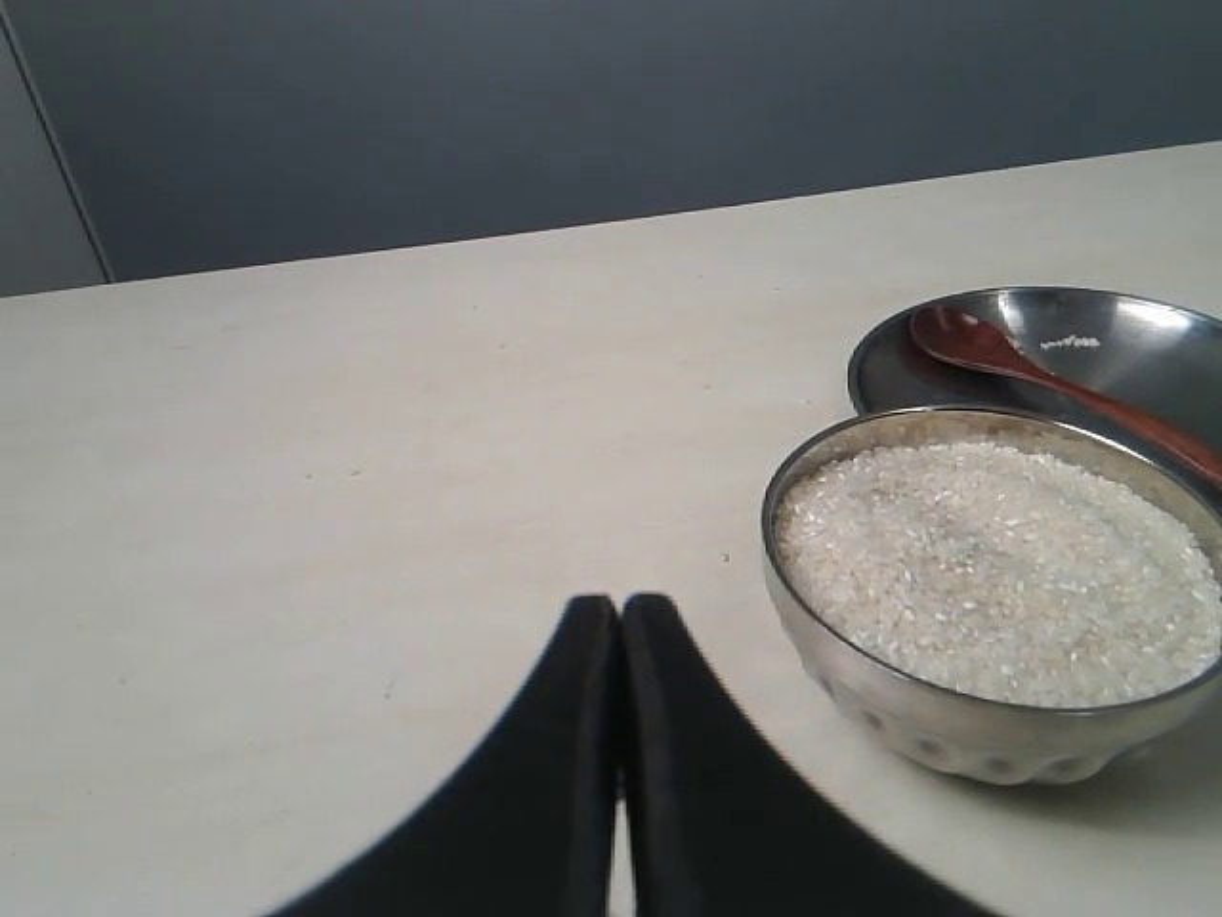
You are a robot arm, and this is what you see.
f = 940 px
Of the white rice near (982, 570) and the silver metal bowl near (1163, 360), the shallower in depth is the white rice.
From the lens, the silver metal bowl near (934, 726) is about 10 inches away.
